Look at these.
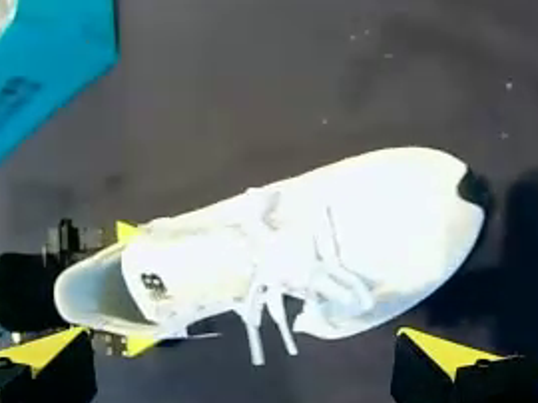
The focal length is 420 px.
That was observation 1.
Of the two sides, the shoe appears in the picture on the right.
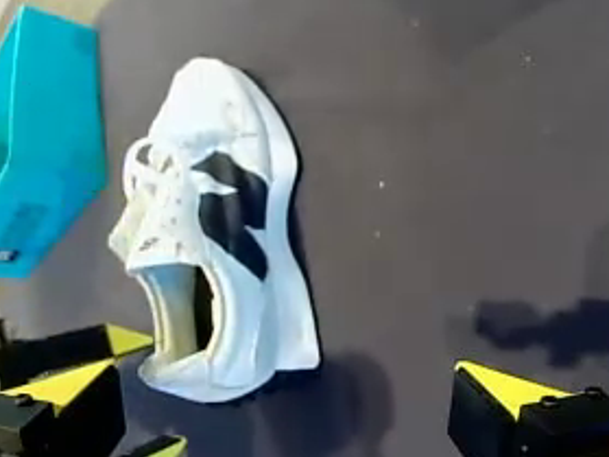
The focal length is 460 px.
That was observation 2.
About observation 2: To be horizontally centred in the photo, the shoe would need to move right.
